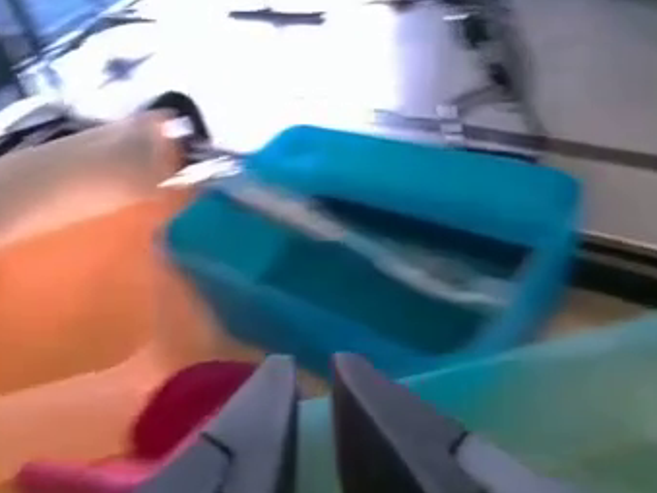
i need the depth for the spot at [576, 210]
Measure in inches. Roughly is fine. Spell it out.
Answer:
Eleven inches.
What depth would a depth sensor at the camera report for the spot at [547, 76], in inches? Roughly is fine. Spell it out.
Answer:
Eighty-seven inches.
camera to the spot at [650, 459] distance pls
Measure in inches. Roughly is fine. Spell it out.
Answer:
Ten inches.
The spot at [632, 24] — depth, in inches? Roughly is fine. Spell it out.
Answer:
Ninety-three inches.
